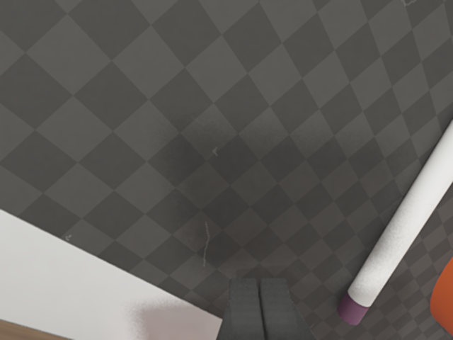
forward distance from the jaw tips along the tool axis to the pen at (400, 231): 2.2 centimetres
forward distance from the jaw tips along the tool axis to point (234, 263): 1.0 centimetres
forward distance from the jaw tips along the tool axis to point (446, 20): 2.0 centimetres
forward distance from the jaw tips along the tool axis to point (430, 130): 2.7 centimetres
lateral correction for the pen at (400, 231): right
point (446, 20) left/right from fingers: 5.4 centimetres right
